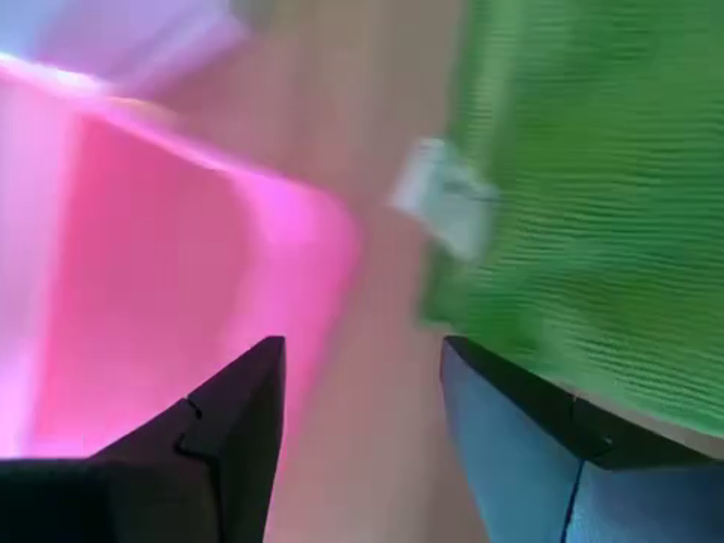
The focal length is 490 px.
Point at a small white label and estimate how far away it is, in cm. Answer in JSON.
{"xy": [445, 196], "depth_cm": 15.5}
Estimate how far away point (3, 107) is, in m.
0.257
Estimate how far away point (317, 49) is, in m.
0.172
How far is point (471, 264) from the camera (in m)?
0.153
